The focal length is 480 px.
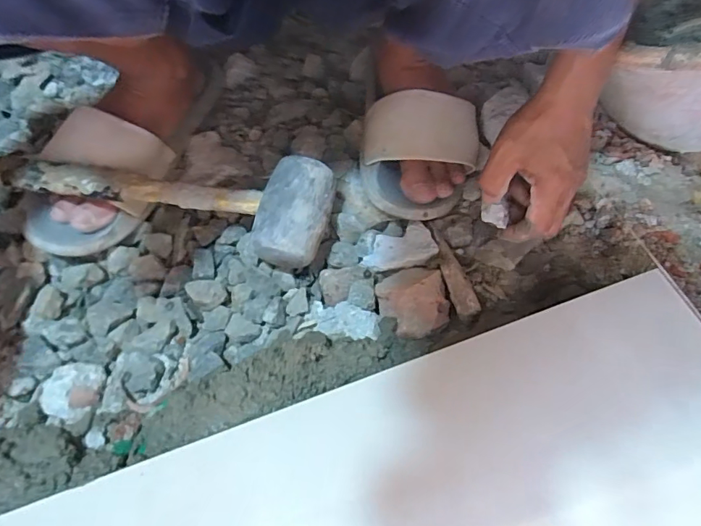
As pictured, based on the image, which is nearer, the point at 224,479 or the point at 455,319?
the point at 224,479

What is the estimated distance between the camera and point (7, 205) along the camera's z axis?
515 mm

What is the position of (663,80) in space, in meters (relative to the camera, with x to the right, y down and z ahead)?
(0.265, -0.155, 0.380)

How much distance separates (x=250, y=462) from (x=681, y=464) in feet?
1.140

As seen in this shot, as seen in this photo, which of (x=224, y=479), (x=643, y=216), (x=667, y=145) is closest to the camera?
(x=224, y=479)

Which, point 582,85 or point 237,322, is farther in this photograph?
point 237,322

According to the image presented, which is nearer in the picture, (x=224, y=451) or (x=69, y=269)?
(x=224, y=451)

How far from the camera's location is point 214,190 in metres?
0.434

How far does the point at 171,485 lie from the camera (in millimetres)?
316

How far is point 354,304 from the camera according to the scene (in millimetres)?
417

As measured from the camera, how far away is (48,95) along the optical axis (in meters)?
0.575

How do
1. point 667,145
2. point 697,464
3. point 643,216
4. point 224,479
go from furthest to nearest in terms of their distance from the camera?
point 667,145 → point 643,216 → point 697,464 → point 224,479

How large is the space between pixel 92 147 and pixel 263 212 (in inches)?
7.04

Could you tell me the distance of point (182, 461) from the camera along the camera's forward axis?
0.322m

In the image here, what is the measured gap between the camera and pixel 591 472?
483 millimetres

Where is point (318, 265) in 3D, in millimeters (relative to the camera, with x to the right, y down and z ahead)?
(-28, 2, 456)

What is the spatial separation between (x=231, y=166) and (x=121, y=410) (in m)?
0.247

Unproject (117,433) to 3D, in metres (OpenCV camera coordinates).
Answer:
(-0.169, 0.124, 0.377)

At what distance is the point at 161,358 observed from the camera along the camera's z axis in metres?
0.423

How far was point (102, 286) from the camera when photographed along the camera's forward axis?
1.516 ft

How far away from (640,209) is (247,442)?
1.317 ft

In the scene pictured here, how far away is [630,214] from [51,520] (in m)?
0.506

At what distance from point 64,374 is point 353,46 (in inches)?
18.54
